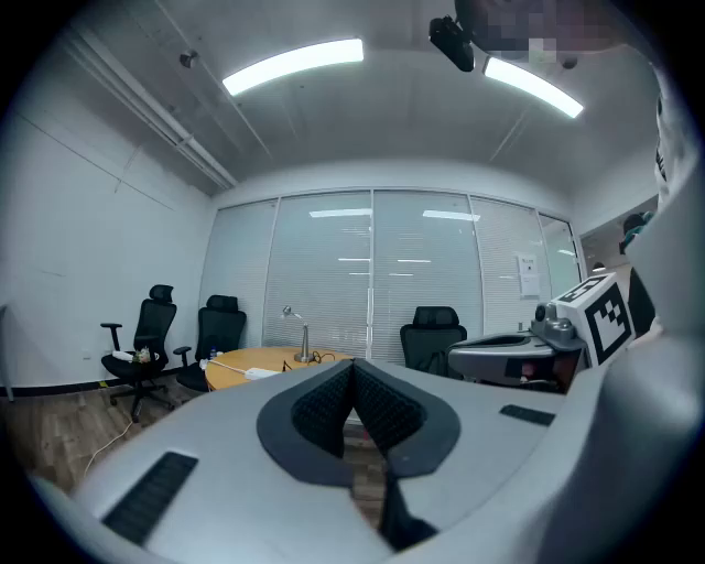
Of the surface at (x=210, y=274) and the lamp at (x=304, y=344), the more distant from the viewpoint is the surface at (x=210, y=274).
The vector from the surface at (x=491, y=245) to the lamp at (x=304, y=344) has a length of 1.98 metres.
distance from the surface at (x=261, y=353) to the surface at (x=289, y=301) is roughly 0.57 metres
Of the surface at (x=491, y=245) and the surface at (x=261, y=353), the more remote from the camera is the surface at (x=491, y=245).
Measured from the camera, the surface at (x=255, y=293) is 1.63 metres away.
